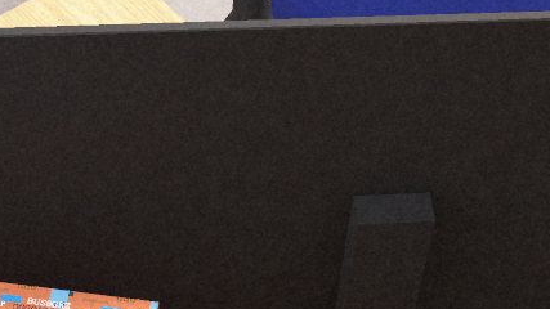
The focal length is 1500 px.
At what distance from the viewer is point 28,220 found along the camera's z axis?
3.431 feet

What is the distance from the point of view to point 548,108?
1.004 metres

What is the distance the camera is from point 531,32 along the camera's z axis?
0.942 meters

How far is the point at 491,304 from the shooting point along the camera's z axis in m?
1.192

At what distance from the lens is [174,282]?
44.25 inches

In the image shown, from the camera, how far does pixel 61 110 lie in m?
0.957

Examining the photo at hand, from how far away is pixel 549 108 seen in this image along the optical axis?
100.4cm
